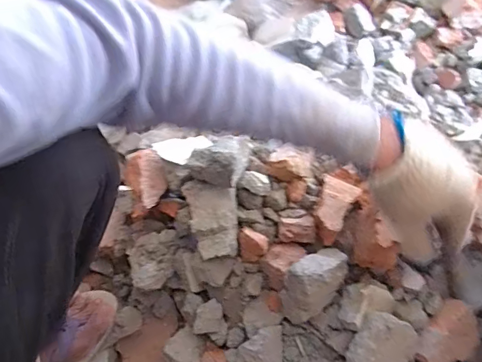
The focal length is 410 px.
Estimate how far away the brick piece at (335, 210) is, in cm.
48.0
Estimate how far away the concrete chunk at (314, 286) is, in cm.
45.3
